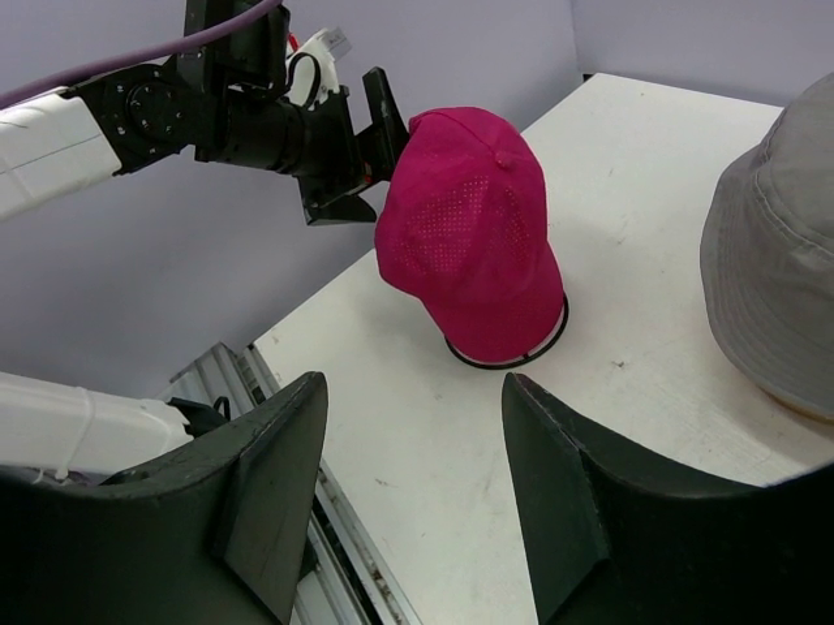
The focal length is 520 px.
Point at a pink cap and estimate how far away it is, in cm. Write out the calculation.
Location: (461, 231)
Opposite edges: (377, 252), (547, 222)
Size in the image = √((547 - 377)² + (252 - 222)²) = 173 px
Actual size ≈ 14.7 cm
Depth = focal length · actual size / size in the image = 520 · 14.7 / 173 = 44.2 cm
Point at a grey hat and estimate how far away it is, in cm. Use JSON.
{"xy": [769, 231], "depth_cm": 30.4}
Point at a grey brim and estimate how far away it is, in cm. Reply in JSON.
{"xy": [786, 363], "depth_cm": 34.5}
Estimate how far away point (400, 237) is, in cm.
42.6
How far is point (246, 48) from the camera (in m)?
0.360
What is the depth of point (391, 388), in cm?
58.2
